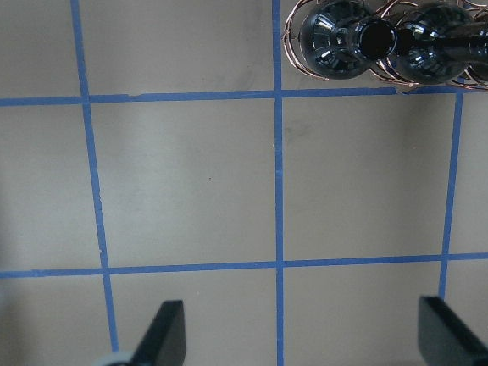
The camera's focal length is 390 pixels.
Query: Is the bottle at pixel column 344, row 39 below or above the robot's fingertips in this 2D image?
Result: Above.
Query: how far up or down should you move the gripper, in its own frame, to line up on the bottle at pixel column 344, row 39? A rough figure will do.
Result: Up by 14cm.
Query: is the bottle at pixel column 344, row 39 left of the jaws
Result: No.
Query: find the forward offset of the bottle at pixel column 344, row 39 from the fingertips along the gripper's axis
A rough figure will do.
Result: Approx. 16cm.
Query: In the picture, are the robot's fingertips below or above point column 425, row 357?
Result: Above.
